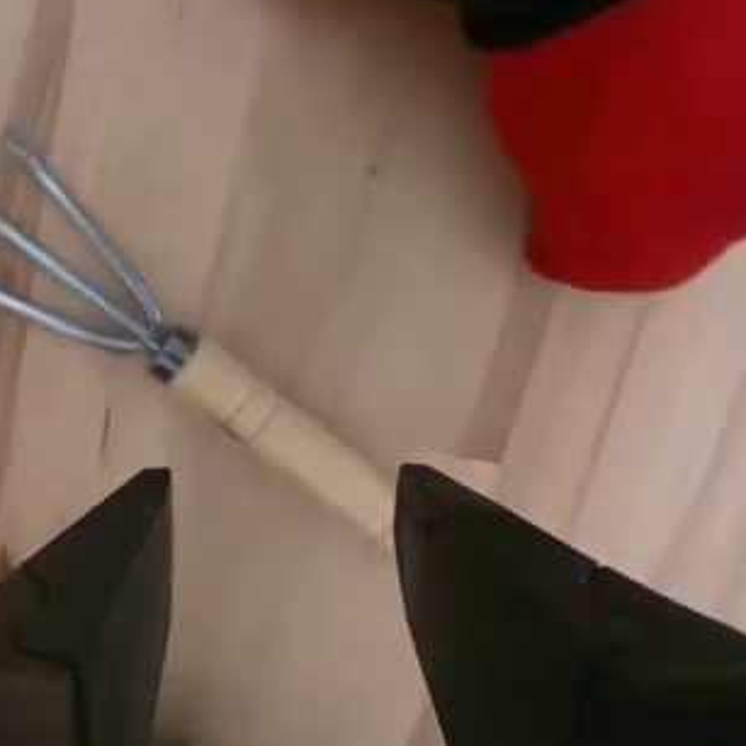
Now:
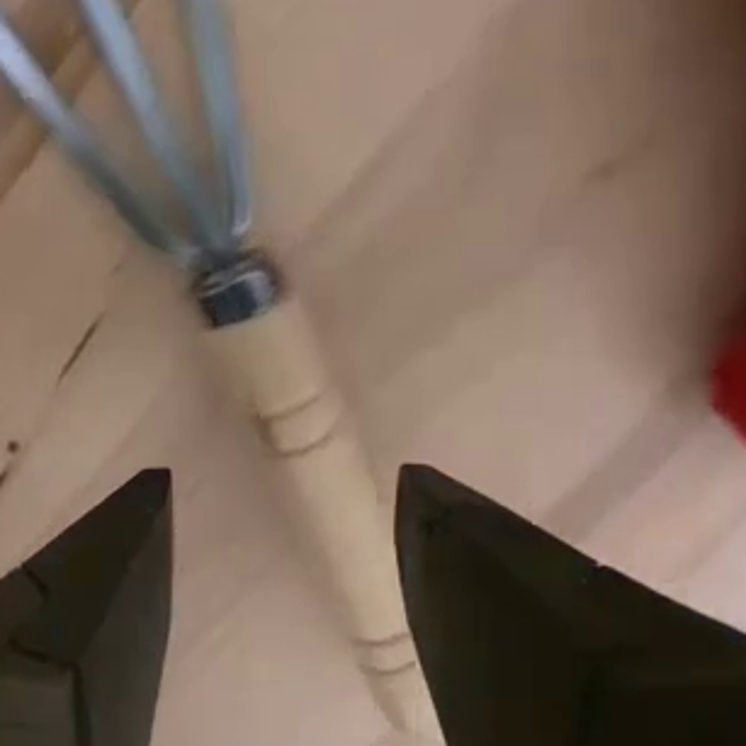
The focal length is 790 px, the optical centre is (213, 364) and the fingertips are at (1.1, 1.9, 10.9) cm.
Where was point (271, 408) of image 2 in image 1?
[226, 414]
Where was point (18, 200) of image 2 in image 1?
[27, 363]
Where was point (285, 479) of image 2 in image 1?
[258, 453]
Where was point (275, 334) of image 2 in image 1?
[205, 368]
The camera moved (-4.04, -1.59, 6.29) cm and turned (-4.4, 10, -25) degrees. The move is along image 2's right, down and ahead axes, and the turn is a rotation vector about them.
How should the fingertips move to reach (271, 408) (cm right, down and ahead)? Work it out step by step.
Same point in image 1: (226, 414)
Lens distortion: small
Without the rotation = (226, 414) rotated by (4.4, -10, 25) degrees = (82, 326)
Parallax in x = 82 − 271 = -189 px
Pixels from centre = 82 − 213 = -131 px
Depth = (focal length × move right − pixels from centre × move ahead) / parallax = (790 × (-4.04) − (-131) × 6.29) / (-189) = (-3191.6 − (-823.99)) / (-189) = -2367.61 / (-189) = 12.5 cm
Right of the camera = (x − centre x) × depth / focal length = (271 − 213) × 12.5 / 790 = 0.9 cm
Down from the camera = (y − centre y) × depth / focal length = (408 − 364) × 12.5 / 790 = 0.7 cm
Offset = (right, down, depth) − fingertips = (0.9, 0.7, 12.5) − (1.1, 1.9, 10.9) = (-0.2, -1.2, 1.6) cm
Between the fingers? no
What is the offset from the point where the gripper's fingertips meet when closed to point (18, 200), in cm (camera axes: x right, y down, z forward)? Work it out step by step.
Same point in image 1: (27, 363)
Lens distortion: small
Without the rotation = (27, 363) rotated by (4.4, -10, 25) degrees = (-91, 187)
Parallax in x = -91 − 18 = -109 px
Pixels from centre = -91 − 213 = -304 px
Depth = (focal length × move right − pixels from centre × move ahead) / parallax = (790 × (-4.04) − (-304) × 6.29) / (-109) = (-3191.6 − (-1912.16)) / (-109) = -1279.44 / (-109) = 11.7 cm
Right of the camera = (x − centre x) × depth / focal length = (18 − 213) × 11.7 / 790 = -2.9 cm
Down from the camera = (y − centre y) × depth / focal length = (200 − 364) × 11.7 / 790 = -2.4 cm
Offset = (right, down, depth) − fingertips = (-2.9, -2.4, 11.7) − (1.1, 1.9, 10.9) = (-4.0, -4.3, 0.8) cm
Between the fingers? no
